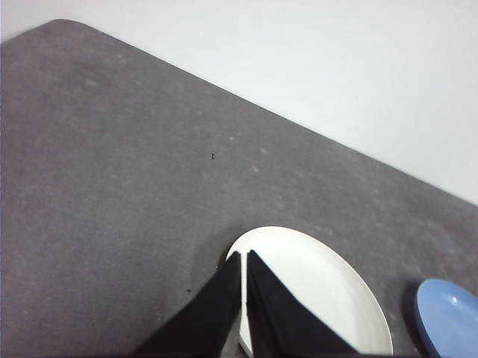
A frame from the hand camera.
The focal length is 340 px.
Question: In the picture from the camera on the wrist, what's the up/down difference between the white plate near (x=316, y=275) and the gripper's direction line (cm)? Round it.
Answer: Down 19 centimetres

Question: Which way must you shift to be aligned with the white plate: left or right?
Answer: Right

